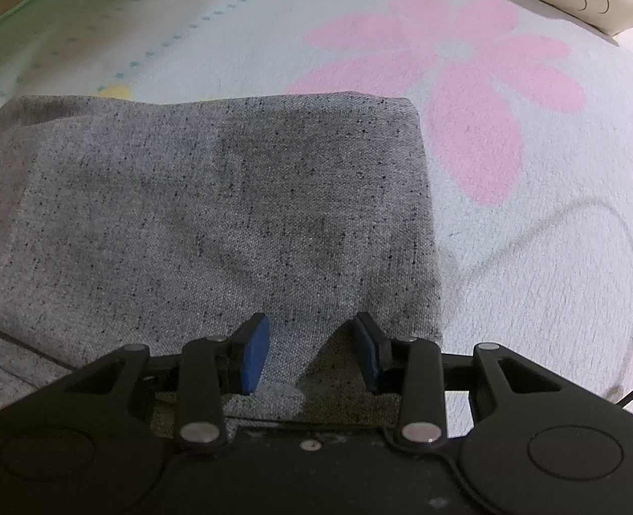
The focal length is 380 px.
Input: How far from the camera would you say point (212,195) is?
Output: 5.9 in.
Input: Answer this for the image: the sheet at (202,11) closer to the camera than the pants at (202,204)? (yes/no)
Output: No.
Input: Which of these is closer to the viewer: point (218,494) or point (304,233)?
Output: Point (218,494).
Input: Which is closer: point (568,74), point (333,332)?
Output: Point (333,332).
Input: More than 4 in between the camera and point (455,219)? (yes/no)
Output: Yes.
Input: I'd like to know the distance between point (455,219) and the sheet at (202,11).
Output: 12.8 in.
